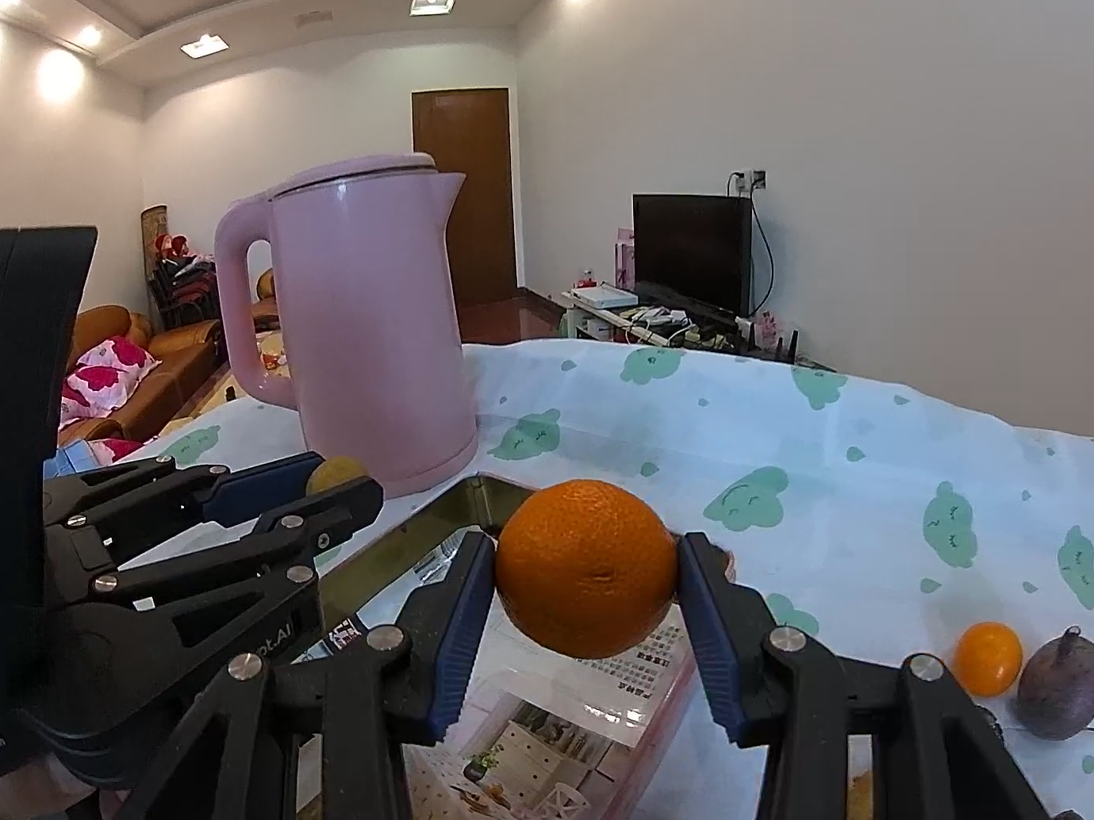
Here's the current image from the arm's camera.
<question>Suppose a depth-based mist overlay is applied to the picture. Which of the pink kettle or the orange at <586, 557> would be hidden less by the mist?</question>
<answer>the orange</answer>
<question>Turning the picture 90 degrees clockwise into portrait, which half would hold the pink kettle, the bottom or top?</question>
<answer>top</answer>
<question>With x increasing rightward in the image, would sorting the list [the orange at <586, 557>, the pink kettle] by descending x leave it unchanged?</question>
<answer>yes</answer>
